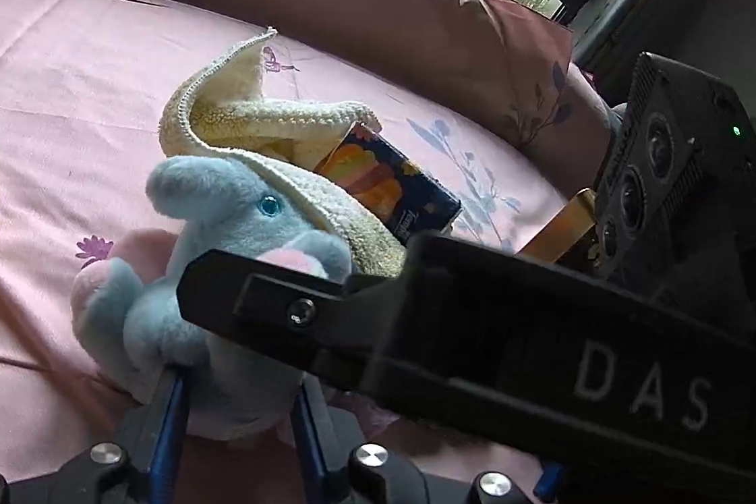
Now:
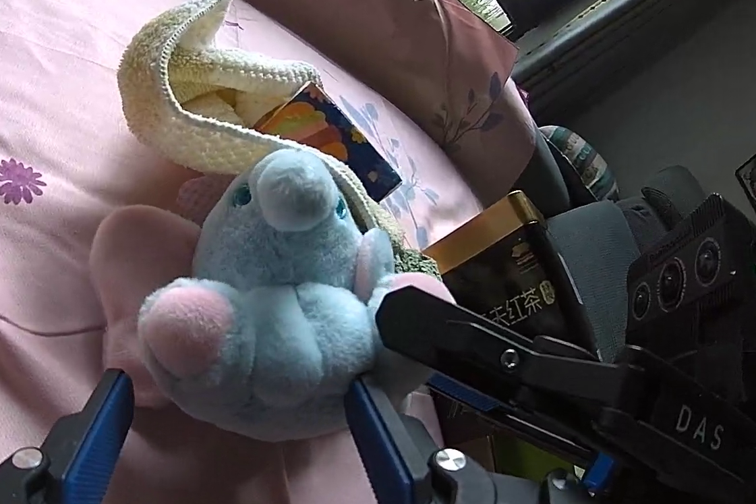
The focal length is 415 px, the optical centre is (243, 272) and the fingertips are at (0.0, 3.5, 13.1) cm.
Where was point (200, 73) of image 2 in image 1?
[238, 128]
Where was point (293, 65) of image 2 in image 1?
[340, 105]
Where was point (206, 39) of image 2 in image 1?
[246, 92]
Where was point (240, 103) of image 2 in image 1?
[297, 154]
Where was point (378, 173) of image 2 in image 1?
[434, 204]
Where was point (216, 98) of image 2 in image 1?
[271, 152]
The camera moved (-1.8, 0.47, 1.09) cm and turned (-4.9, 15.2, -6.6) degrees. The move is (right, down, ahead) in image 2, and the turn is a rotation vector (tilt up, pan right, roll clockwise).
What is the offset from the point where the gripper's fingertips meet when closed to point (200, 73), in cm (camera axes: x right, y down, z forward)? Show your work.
Match in image 1: (238, 128)
Lens distortion: too large to triangulate
Depth by eye: about 16.6 cm
Right of the camera: about -1.9 cm
Down from the camera: about -8.7 cm
Offset = (right, down, depth) - fingertips = (-1.9, -8.7, 16.6) - (0.0, 3.5, 13.1) = (-1.9, -12.2, 3.5) cm
Would the fingertips close on that exact spot? no
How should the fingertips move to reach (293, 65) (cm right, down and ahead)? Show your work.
Match in image 1: (340, 105)
Lens distortion: too large to triangulate
Depth by eye: about 20.3 cm
Right of the camera: about 2.7 cm
Down from the camera: about -11.2 cm
Offset = (right, down, depth) - fingertips = (2.7, -11.2, 20.3) - (0.0, 3.5, 13.1) = (2.7, -14.7, 7.2) cm
Would the fingertips close on that exact spot? no
